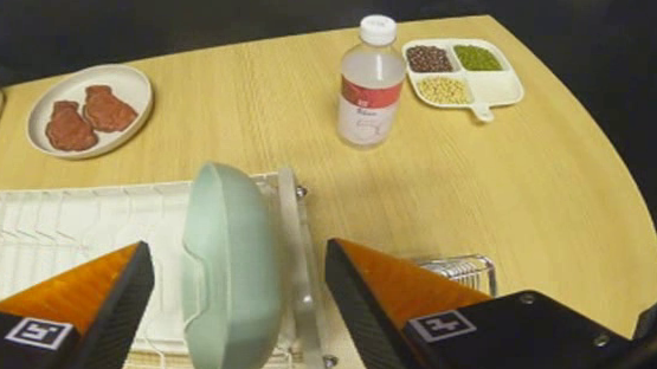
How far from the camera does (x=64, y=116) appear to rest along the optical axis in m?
0.437

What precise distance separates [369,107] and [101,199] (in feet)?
1.031

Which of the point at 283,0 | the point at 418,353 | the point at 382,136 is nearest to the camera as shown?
the point at 418,353

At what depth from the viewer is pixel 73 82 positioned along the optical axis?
1.534 feet

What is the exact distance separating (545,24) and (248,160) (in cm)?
65.6

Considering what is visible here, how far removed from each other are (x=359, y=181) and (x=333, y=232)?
7.1cm

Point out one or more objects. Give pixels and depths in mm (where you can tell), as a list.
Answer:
- clear bottle [372,84]
- wire basket [461,265]
- wooden table [520,185]: 421 mm
- pale green plate [230,273]
- white wire dish rack [46,232]

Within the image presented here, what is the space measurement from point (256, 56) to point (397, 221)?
1.087 feet

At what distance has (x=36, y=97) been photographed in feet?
1.551

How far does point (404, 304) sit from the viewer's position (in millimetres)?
110

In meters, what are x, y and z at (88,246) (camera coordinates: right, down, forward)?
(-0.251, 0.089, 0.359)

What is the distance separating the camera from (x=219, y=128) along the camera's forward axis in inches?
17.96

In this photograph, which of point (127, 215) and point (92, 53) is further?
point (92, 53)

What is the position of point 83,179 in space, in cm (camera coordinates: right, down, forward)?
(-29.9, 0.3, 41.3)

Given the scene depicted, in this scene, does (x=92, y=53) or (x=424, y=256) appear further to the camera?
(x=92, y=53)

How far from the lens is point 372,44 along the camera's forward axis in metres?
0.308

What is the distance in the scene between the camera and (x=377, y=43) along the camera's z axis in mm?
306

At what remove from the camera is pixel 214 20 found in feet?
1.790
